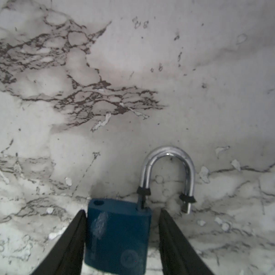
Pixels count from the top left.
### Could you tell me the side and height adjustment to line the gripper up with the blue padlock at (117, 238), in cm?
0.3 cm left, then 0.2 cm down.

### What depth would a depth sensor at the camera report for the blue padlock at (117, 238), in cm?
8.7 cm.

